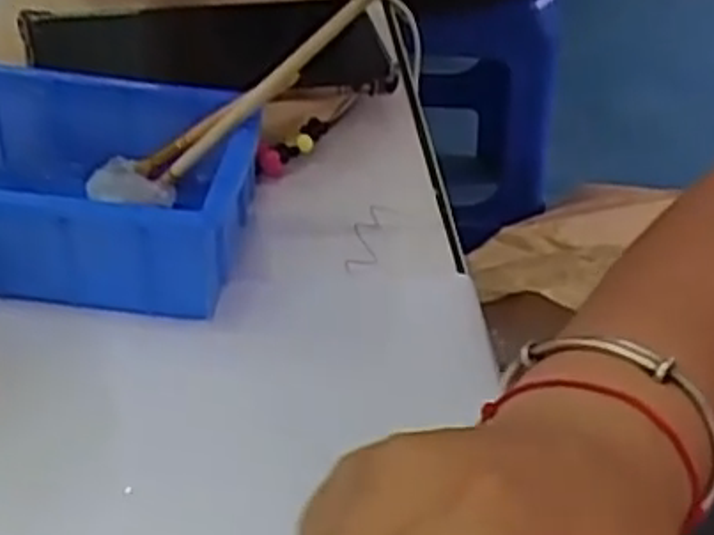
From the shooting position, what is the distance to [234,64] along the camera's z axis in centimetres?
55.4

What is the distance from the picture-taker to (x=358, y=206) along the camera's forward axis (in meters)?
0.471

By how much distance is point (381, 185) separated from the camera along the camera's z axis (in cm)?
47.9

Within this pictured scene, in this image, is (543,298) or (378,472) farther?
(543,298)

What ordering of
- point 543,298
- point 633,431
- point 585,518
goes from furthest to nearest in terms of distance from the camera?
point 543,298 > point 633,431 > point 585,518

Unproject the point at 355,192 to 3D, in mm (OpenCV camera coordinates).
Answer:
(0, -34, 476)

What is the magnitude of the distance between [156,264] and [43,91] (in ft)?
0.368

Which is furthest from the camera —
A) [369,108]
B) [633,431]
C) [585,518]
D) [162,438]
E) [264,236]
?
[369,108]

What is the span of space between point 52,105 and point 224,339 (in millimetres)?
131

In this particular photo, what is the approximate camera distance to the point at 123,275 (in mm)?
389

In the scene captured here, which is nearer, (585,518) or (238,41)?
(585,518)

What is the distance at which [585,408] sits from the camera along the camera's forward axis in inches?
9.33

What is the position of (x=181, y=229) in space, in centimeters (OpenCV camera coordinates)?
(-6.2, -1.3, 37.0)

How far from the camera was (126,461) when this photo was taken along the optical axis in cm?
36.3

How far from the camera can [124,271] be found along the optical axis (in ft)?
1.270

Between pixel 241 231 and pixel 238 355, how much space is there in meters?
0.071

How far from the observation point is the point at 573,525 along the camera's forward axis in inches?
6.72

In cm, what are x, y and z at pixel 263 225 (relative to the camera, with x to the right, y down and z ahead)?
(-4.1, -1.8, 45.7)

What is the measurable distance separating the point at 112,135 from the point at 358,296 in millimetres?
129

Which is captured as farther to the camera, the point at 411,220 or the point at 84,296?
the point at 411,220

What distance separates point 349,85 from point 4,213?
184mm

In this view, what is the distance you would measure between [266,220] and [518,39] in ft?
3.113

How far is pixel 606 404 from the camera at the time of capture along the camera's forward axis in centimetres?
23.8
